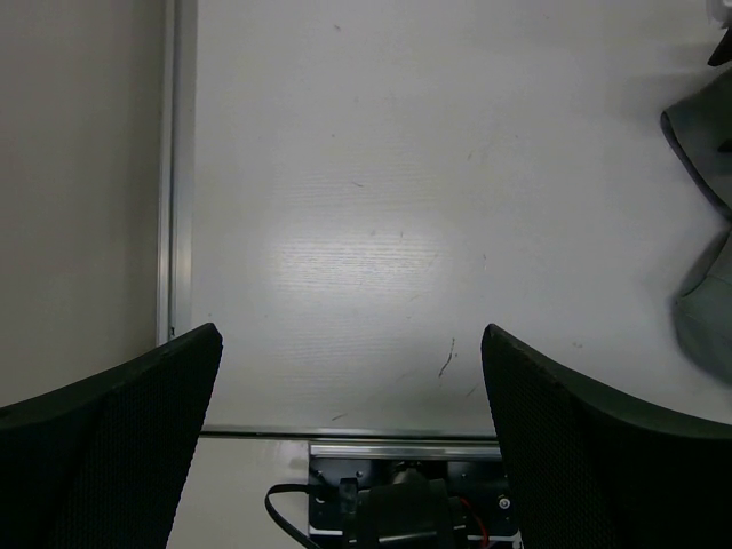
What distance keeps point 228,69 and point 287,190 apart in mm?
150

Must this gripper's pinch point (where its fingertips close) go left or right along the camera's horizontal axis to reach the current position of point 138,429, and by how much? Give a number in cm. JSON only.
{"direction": "left", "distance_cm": 4.2}

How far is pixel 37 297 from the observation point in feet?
1.42

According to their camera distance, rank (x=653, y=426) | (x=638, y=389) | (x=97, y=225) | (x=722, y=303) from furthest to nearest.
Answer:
1. (x=97, y=225)
2. (x=638, y=389)
3. (x=722, y=303)
4. (x=653, y=426)

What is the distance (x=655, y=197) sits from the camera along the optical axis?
42.8cm

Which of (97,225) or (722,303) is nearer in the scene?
(722,303)

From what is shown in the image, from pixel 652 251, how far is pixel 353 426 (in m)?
0.33

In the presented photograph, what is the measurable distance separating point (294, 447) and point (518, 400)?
37.9 cm

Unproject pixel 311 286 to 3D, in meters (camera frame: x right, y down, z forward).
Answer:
(-0.055, 0.008, 0.455)

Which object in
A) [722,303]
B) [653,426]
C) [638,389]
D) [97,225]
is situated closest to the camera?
[653,426]

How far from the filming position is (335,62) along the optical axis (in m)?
0.47

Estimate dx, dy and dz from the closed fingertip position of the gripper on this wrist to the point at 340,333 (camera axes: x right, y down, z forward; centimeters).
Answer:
(-2.0, 3.8, 30.0)

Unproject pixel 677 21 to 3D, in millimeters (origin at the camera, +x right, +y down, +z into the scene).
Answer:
(305, -252, 435)

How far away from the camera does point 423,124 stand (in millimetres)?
454

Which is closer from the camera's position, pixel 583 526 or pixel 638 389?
pixel 583 526

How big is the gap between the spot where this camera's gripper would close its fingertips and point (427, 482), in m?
0.23

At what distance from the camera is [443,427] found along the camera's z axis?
436mm

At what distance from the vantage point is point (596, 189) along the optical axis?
1.424 feet

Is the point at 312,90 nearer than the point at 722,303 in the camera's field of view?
No

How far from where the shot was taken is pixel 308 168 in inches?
18.21

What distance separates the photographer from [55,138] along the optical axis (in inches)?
17.83

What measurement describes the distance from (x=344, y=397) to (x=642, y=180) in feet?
1.18

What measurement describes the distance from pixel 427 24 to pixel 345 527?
0.47 meters

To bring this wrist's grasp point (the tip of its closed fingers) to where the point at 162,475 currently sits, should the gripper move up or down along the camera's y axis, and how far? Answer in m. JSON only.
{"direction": "down", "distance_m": 0.030}

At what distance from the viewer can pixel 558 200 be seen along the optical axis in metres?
0.44

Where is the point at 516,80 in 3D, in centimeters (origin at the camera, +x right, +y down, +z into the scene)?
(15.1, -19.9, 44.7)

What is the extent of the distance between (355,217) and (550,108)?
22.2 cm
